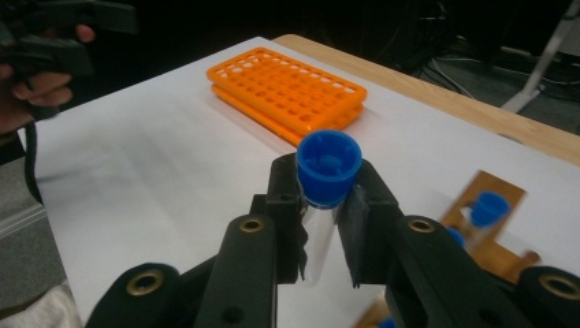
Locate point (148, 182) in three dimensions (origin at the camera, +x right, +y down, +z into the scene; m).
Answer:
(-0.180, 0.024, 0.379)

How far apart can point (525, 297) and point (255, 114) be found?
15.93 inches

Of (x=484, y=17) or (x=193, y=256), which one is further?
(x=484, y=17)

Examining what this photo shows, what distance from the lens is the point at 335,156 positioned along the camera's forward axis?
83 millimetres

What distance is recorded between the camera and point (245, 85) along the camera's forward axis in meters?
0.450

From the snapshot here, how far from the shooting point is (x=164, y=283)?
53 millimetres

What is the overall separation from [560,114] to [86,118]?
184.6 cm

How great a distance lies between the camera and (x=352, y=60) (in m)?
0.622

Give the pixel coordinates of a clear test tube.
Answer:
(328,167)

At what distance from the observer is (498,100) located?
1521mm

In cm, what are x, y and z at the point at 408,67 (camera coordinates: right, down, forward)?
(67.0, -54.1, 167.0)

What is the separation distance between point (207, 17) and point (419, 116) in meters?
1.081

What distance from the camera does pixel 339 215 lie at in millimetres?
92

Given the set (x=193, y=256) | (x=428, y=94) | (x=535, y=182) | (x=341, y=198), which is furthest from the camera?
(x=428, y=94)

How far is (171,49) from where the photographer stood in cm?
112.0

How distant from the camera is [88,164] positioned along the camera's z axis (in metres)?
0.412

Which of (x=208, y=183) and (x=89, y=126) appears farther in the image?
(x=89, y=126)

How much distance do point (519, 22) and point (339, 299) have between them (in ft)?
7.285
